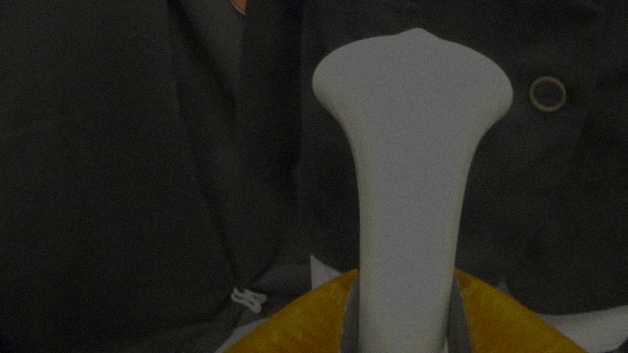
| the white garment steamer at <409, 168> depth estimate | 0.125 m. |
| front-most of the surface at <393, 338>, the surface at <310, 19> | The surface at <393, 338>. |
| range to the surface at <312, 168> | 0.271 m. |
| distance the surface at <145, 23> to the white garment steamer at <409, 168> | 0.851 m. |
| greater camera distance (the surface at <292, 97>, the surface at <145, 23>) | The surface at <145, 23>. |
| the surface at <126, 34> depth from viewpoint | 0.708 m. |
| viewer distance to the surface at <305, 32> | 0.227 m. |
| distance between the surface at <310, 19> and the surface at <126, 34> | 0.704 m. |
